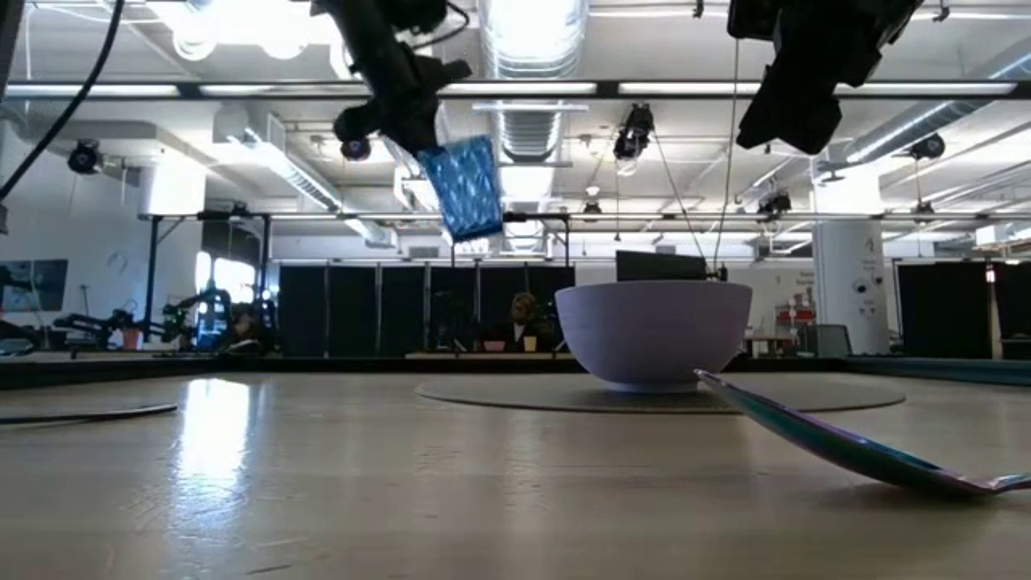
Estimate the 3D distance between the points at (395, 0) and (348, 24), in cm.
6.7
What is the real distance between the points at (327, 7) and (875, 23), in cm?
50.7
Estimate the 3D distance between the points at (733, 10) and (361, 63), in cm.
38.9
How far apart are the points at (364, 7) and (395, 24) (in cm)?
6.7
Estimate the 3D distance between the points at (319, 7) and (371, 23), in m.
0.053
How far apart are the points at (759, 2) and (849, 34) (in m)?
0.087
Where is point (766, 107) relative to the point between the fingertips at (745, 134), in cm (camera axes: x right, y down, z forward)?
0.8, -1.4, -1.3
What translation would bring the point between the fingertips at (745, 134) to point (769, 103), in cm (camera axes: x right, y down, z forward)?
1.0, -1.6, -1.4
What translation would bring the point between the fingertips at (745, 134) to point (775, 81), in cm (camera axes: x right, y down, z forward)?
1.4, -3.1, -1.4
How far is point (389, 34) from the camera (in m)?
0.584
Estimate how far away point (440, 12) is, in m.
0.638
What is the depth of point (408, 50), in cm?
61.3
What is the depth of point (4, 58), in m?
0.420
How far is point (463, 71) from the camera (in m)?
0.575
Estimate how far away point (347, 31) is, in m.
0.575
